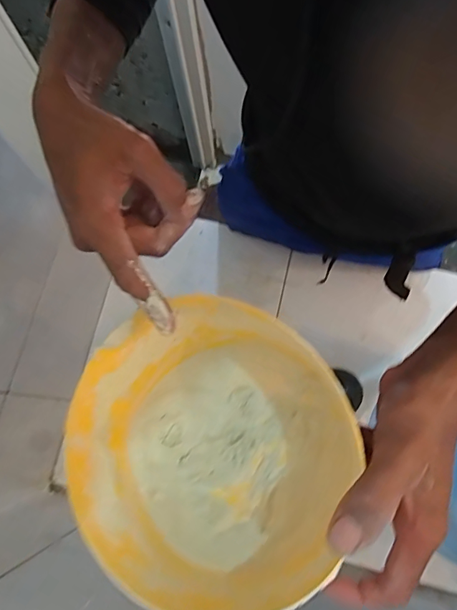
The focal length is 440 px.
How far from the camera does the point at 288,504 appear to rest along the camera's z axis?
0.997ft

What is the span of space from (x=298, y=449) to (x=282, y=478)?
2.2 centimetres

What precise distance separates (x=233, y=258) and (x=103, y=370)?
0.52m

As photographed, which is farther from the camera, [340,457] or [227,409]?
[227,409]

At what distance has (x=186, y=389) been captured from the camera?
35.0 cm

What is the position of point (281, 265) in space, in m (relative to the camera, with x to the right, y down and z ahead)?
(0.097, -0.072, 0.788)

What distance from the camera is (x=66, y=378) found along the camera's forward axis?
2.280ft

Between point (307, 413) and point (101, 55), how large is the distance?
322 mm

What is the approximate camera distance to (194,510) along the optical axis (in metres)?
0.32

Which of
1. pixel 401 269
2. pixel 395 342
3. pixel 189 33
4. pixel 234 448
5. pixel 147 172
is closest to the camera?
pixel 147 172

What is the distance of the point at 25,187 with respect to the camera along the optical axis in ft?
1.65

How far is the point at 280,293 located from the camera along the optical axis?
78.1 centimetres

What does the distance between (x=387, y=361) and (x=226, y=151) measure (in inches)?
44.17

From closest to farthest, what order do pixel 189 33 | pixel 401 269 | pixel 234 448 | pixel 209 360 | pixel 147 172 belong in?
1. pixel 147 172
2. pixel 234 448
3. pixel 209 360
4. pixel 401 269
5. pixel 189 33

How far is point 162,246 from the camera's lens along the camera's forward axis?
12.79 inches

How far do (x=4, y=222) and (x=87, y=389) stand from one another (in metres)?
0.29

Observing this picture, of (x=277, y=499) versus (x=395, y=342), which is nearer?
(x=277, y=499)

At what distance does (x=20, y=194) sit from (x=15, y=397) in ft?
0.83

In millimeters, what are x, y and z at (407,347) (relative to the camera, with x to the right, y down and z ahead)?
(300, 71, 721)

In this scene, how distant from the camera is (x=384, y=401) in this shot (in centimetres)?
25.1

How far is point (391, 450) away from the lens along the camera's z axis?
0.22 metres

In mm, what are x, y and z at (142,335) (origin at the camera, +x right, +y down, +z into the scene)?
(-59, 21, 304)

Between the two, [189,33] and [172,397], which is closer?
[172,397]
